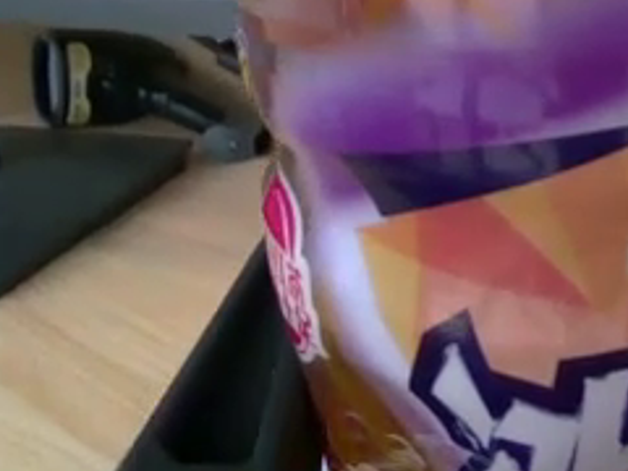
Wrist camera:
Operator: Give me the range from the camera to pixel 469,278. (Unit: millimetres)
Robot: 67 mm
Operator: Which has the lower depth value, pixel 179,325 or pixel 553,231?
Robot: pixel 553,231
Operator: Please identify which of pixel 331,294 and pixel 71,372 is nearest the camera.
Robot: pixel 331,294
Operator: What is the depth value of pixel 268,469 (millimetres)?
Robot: 81 mm
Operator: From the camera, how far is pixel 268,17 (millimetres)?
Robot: 70 mm
